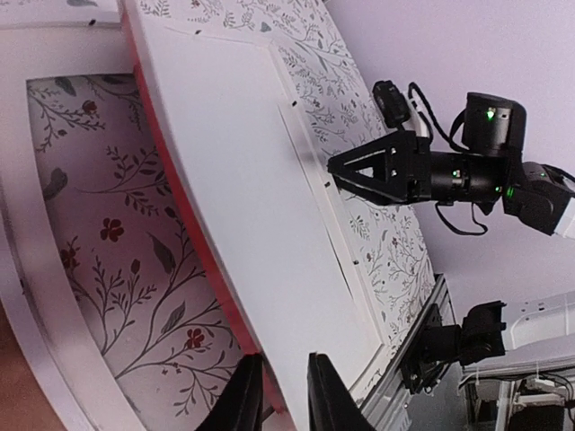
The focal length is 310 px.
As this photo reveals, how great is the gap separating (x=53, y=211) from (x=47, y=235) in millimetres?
17

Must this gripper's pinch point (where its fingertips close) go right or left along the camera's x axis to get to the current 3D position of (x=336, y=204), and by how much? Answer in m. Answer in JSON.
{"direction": "right", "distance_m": 0.060}

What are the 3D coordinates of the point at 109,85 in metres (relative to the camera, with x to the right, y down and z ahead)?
(-0.138, -0.098, 0.199)

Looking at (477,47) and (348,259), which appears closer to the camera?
(348,259)

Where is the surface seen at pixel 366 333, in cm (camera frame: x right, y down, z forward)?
(9.8, 14.8, 34.1)

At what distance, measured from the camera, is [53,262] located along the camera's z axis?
14.5 centimetres

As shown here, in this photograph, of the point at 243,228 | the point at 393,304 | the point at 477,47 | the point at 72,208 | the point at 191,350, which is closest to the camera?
the point at 72,208

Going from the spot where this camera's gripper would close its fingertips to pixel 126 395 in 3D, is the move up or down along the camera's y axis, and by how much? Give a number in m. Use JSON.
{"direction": "down", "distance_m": 0.066}

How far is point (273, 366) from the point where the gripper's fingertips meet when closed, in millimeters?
162

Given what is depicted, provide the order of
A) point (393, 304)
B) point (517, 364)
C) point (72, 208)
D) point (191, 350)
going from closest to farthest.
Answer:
1. point (72, 208)
2. point (191, 350)
3. point (393, 304)
4. point (517, 364)

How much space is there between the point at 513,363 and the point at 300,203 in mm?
697

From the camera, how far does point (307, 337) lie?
27.3 centimetres

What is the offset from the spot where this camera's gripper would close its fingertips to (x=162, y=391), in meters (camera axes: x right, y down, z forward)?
(-0.083, 0.070, 0.077)

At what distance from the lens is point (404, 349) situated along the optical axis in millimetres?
413

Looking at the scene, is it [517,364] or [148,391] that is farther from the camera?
[517,364]

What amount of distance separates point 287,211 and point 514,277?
0.559 m

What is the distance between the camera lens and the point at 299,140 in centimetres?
34.8

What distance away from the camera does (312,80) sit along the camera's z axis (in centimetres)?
42.6

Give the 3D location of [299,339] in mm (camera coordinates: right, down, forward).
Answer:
(14, 119, 265)

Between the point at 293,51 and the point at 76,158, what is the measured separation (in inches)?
13.77

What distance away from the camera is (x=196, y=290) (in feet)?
0.702

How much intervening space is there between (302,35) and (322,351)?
465 mm

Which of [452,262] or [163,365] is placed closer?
[163,365]

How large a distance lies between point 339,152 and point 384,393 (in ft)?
1.118

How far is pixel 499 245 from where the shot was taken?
53.1cm

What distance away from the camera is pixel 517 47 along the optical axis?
414 millimetres

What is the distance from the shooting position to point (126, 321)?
170 millimetres
